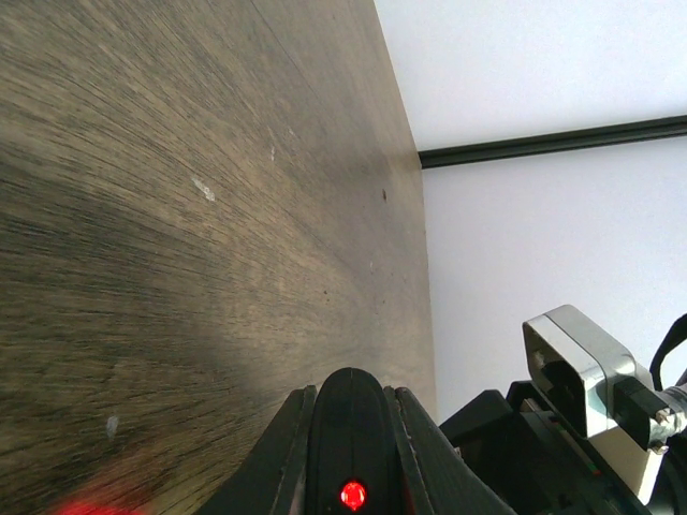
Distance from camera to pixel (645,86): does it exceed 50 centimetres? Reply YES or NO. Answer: YES
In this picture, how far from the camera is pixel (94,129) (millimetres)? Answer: Approx. 77 millimetres
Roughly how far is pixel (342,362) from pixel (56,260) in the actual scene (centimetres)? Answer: Approx. 16.7 centimetres
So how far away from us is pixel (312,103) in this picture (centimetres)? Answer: Approx. 20.6 centimetres
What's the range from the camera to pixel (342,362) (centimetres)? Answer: Approx. 21.9 centimetres
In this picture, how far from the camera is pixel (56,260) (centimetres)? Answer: Approx. 6.7 centimetres
